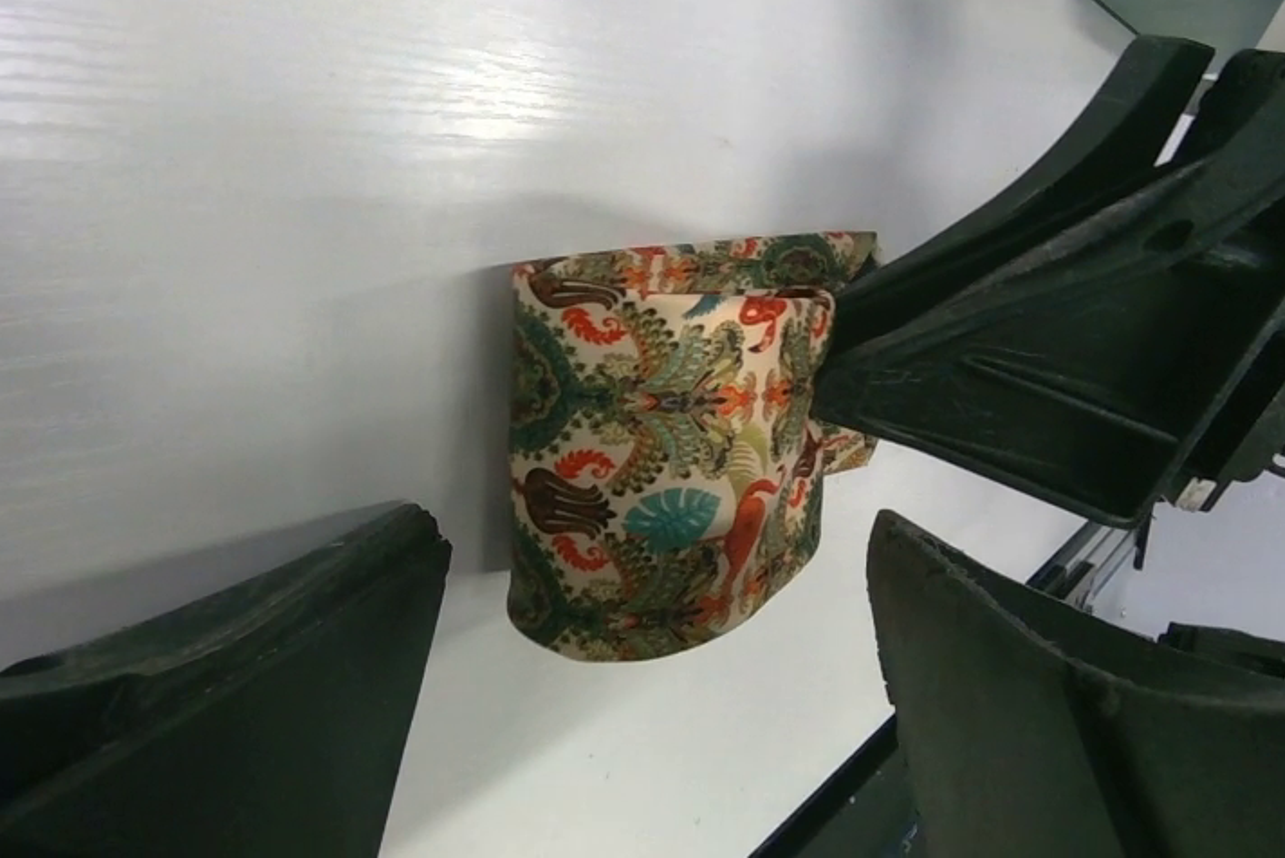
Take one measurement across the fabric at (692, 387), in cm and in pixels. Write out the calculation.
Real size ≈ 9.1 cm
Edges: (692, 246), (692, 645)
Apparent size = 645 - 246 = 399 px
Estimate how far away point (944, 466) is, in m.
0.344
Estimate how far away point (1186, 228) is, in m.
0.154
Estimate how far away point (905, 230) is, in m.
0.274
